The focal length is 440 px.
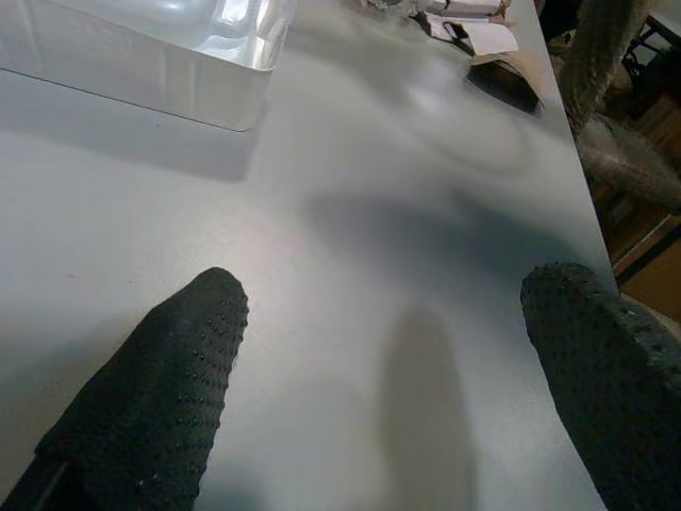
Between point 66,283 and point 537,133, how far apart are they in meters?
0.239

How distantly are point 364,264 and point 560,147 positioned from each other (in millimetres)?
176

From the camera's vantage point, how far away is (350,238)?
0.138m

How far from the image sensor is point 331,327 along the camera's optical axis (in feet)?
0.377

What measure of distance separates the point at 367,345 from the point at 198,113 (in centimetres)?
9.6

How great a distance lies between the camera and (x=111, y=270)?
0.103m

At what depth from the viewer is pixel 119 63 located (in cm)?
13.3

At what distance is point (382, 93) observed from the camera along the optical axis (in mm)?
203

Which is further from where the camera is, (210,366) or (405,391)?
(405,391)

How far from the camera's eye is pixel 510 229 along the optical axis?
0.174 m

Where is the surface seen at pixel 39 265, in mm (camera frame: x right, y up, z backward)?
(-69, -2, -97)

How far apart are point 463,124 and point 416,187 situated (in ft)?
0.223

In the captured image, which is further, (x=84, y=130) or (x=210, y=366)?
(x=84, y=130)

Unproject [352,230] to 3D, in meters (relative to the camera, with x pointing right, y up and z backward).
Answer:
(0.003, 0.008, -0.140)

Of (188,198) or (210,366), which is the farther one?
(188,198)

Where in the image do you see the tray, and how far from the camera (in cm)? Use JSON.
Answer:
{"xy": [161, 44], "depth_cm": 13.0}

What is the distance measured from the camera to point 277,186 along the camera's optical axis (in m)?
0.140

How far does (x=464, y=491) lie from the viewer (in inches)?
3.88
